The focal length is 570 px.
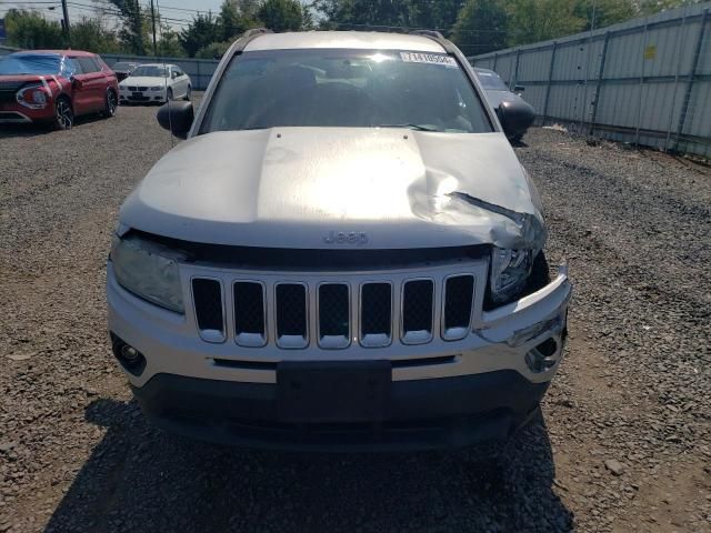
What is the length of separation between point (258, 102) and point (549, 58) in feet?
58.5

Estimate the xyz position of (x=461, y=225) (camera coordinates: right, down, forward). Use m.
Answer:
(0.37, -0.14, 1.97)

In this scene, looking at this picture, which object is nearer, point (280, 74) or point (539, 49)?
point (280, 74)

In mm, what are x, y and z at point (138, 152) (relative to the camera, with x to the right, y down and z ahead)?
(-4091, -2145, 10727)

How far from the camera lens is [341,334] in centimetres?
191

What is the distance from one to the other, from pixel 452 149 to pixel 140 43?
62850 millimetres

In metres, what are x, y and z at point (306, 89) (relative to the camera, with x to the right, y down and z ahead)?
(-0.29, -1.04, 3.34)

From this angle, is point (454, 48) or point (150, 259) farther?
point (454, 48)

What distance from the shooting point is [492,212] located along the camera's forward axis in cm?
211

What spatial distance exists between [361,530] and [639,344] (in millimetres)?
2278

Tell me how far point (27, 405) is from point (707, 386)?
3.54 m

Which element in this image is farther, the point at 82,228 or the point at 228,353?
the point at 82,228

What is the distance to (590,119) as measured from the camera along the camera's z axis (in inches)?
599

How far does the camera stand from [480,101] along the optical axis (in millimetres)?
3350

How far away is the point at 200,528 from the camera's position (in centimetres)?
212

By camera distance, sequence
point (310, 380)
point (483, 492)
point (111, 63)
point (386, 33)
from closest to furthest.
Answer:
point (310, 380) → point (483, 492) → point (386, 33) → point (111, 63)

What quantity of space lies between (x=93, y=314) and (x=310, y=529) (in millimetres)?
2444

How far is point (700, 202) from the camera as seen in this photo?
279 inches

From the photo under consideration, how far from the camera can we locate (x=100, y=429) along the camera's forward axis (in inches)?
106

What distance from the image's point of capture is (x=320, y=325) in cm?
189

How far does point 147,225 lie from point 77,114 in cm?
1329

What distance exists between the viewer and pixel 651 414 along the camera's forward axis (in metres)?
2.85

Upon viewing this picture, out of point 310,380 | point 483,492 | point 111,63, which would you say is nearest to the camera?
point 310,380
